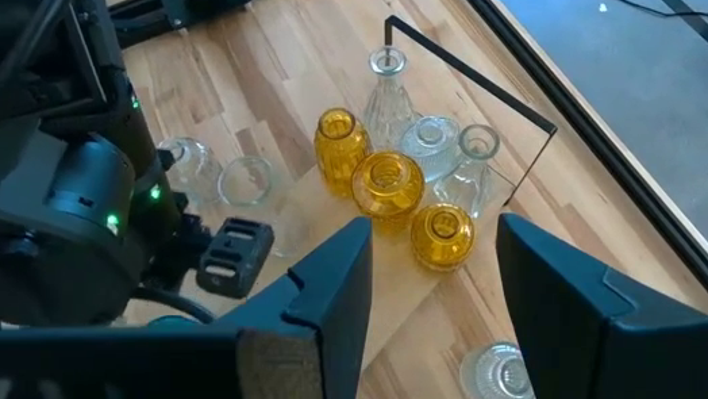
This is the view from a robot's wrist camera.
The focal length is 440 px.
Direction to move the gripper sideways, toward the amber vase near (388, 176): left.
In the image, the sideways direction toward the yellow vase near (342, 149) for the gripper is left.
